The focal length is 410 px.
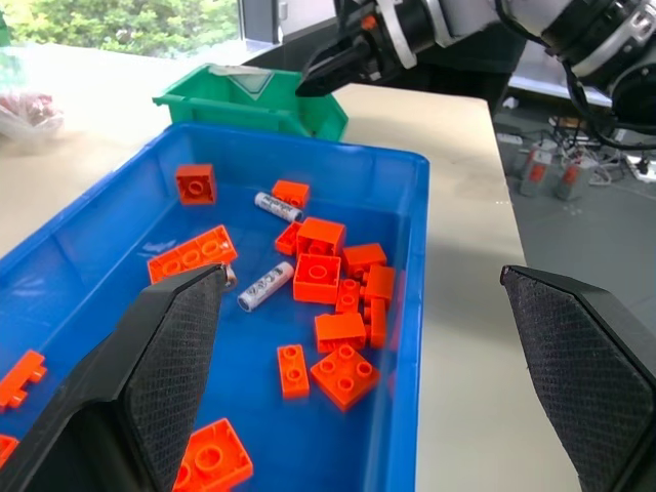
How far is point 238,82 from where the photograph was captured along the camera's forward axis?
1.454ft

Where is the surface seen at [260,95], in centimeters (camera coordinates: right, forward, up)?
(-7.1, 44.4, 17.1)

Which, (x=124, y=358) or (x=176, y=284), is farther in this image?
(x=176, y=284)

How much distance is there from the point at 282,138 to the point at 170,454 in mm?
308

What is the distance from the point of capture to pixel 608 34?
281 millimetres

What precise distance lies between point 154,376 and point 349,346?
0.587 ft

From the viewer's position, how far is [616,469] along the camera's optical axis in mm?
62

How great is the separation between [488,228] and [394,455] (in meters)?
0.264

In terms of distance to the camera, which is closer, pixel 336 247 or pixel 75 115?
pixel 336 247

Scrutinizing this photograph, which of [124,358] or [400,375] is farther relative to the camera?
[400,375]

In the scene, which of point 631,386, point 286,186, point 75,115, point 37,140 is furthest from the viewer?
point 75,115

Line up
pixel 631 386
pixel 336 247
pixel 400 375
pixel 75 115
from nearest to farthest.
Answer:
1. pixel 631 386
2. pixel 400 375
3. pixel 336 247
4. pixel 75 115

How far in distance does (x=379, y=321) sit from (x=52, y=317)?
0.646ft

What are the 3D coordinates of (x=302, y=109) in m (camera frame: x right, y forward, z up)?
(-0.025, 0.443, 0.156)

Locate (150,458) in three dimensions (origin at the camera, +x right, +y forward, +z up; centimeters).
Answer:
(-2.7, 6.2, -3.2)

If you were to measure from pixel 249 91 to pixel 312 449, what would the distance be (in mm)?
375

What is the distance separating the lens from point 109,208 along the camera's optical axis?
0.916 feet

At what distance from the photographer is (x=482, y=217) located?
37.3cm

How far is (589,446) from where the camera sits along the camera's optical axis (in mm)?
67

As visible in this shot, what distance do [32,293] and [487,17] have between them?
1.210 ft

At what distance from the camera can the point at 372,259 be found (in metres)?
0.291

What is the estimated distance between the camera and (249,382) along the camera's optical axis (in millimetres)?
228

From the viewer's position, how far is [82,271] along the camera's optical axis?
0.260 m
